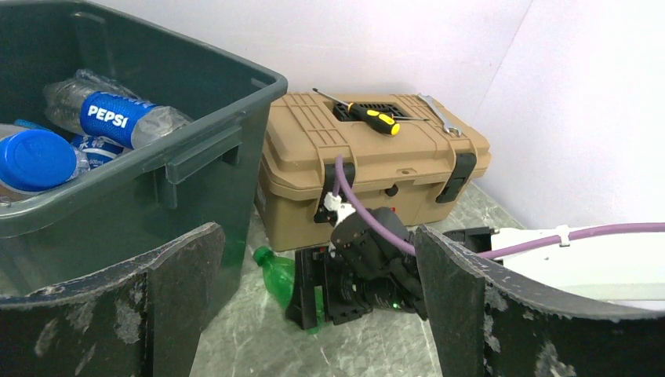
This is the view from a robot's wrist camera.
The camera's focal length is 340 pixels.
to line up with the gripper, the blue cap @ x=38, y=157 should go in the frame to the right.
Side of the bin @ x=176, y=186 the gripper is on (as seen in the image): right
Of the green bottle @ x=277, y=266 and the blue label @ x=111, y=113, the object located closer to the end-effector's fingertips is the blue label.
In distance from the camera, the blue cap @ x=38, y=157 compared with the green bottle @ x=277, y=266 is closer.
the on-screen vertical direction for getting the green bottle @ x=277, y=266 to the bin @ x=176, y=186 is up
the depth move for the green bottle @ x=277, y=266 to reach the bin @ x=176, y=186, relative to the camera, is closer
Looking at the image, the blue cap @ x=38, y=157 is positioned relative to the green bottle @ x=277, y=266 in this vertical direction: up.
